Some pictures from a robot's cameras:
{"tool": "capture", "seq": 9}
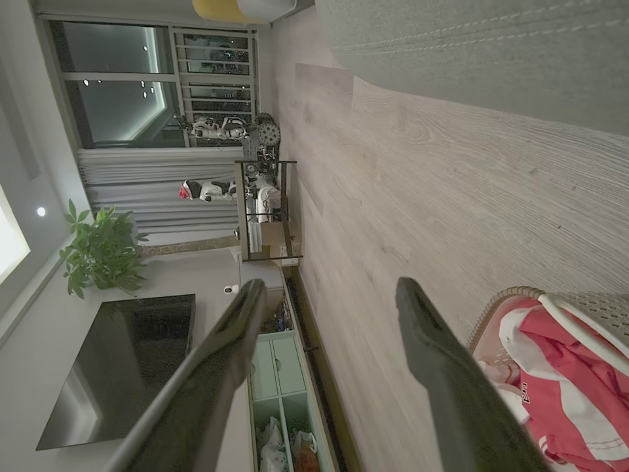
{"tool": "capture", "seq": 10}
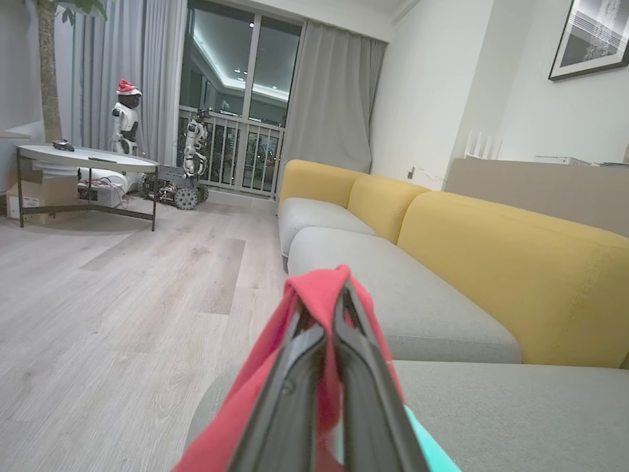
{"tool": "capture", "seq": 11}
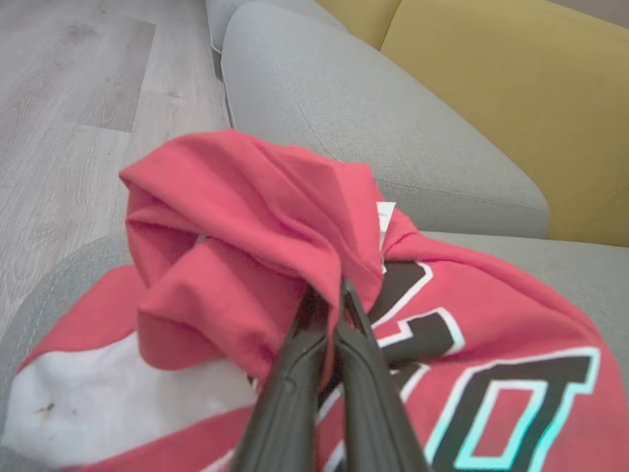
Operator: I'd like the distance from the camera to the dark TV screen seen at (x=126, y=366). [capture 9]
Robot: 8.0 ft
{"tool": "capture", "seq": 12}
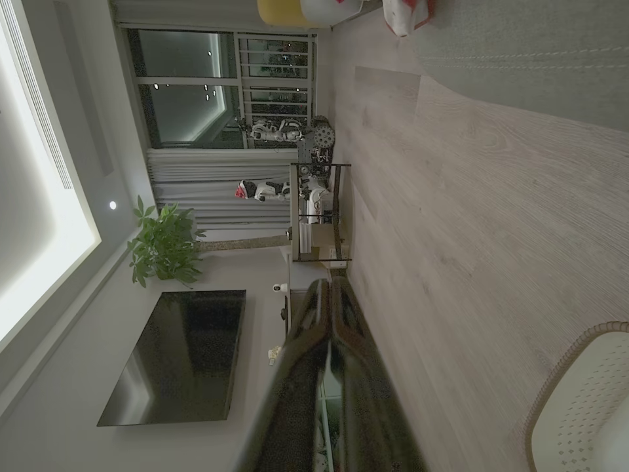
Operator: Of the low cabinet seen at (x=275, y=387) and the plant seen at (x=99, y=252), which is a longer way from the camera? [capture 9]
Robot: the plant
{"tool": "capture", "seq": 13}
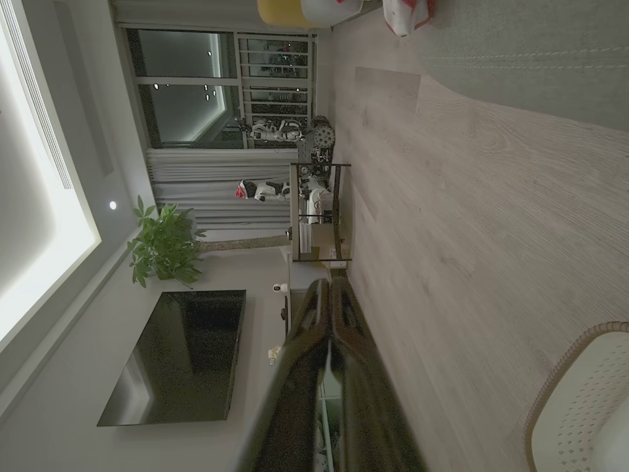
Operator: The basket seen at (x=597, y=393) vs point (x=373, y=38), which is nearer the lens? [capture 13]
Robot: the basket seen at (x=597, y=393)
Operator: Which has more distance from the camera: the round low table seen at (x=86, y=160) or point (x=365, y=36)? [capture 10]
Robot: point (x=365, y=36)
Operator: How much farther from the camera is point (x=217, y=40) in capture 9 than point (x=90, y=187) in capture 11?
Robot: 9.0 ft
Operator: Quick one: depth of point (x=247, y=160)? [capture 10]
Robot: 13.3 ft
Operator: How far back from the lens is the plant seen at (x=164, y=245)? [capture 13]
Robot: 12.7 ft
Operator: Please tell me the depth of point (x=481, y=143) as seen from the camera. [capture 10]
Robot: 6.9 ft
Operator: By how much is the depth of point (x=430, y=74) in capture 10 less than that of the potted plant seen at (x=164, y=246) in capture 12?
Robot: 4.2 ft
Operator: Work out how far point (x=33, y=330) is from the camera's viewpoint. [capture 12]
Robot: 8.8 ft
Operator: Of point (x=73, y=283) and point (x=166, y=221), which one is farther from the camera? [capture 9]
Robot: point (x=166, y=221)
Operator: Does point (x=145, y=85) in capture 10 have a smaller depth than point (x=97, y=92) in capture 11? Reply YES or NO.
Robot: NO
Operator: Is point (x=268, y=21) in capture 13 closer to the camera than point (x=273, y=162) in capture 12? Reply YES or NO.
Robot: YES
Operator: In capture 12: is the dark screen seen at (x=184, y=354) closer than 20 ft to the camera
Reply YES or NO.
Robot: YES
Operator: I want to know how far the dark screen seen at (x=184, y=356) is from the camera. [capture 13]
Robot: 8.3 ft
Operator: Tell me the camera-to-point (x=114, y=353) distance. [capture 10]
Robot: 3.5 ft
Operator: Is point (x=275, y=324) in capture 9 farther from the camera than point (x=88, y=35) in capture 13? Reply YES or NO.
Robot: NO
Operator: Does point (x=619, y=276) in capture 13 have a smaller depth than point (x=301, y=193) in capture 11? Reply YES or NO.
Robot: NO
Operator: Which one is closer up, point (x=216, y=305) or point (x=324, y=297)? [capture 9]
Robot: point (x=324, y=297)
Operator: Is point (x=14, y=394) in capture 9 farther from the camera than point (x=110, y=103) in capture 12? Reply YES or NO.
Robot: NO
